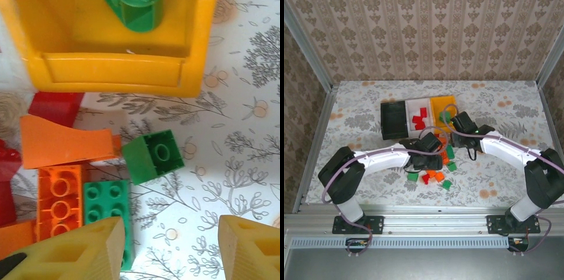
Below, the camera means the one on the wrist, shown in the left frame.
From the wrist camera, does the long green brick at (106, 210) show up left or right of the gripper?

left

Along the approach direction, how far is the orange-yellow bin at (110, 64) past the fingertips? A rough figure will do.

approximately 9 centimeters

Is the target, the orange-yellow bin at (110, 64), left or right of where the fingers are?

left

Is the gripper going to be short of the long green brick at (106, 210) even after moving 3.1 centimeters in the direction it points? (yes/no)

yes

